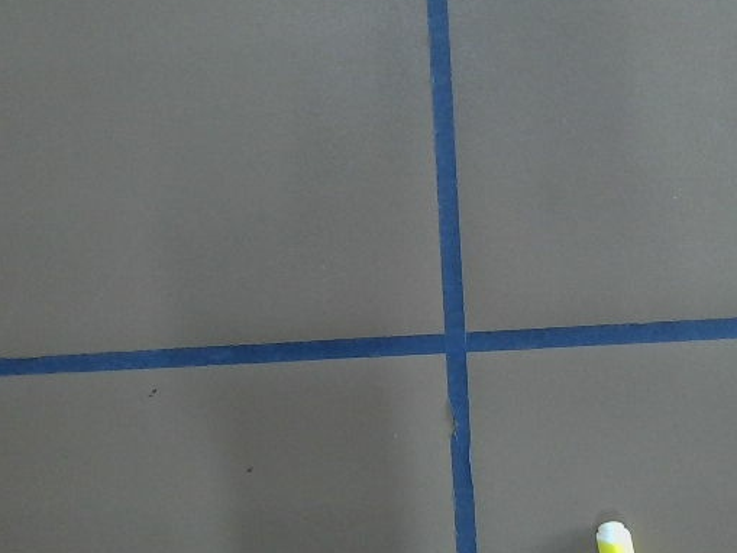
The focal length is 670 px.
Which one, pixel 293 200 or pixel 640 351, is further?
pixel 293 200

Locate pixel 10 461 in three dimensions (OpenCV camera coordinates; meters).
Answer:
(-0.192, 0.099, 0.363)

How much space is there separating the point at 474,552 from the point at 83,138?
29.5 centimetres

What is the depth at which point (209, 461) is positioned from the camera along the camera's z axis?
0.348m

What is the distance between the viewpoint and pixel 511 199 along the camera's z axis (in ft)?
1.083

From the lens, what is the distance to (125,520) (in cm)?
35.3

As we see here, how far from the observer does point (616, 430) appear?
12.56 inches

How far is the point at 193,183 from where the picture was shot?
35.4 centimetres

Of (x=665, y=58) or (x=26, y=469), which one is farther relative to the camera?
(x=26, y=469)

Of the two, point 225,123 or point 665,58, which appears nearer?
point 665,58

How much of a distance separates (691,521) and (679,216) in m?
0.147

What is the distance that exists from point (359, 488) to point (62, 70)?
27.0 centimetres

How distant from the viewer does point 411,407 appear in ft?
1.095

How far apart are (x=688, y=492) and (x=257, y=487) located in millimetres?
214

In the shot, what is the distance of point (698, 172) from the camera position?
1.043 feet

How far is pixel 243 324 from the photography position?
1.140ft

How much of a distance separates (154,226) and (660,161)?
257 millimetres

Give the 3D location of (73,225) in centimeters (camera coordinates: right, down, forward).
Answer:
(-15.6, -2.7, 36.2)

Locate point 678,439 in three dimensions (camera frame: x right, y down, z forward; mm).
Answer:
(149, 79, 315)

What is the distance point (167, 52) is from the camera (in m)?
0.358

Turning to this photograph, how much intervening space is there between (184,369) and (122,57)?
168 mm
